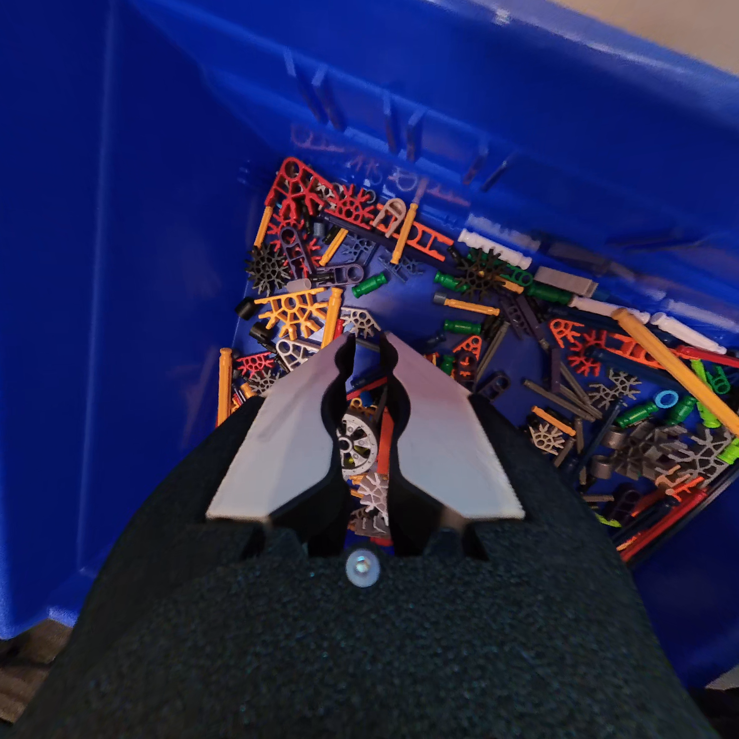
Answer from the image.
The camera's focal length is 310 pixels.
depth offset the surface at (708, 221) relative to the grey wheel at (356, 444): -4.2in.
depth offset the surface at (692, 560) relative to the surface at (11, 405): 2.8in.
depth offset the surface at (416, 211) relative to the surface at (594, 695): 3.8in.
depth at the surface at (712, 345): 5.3in.
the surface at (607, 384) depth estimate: 6.1in.
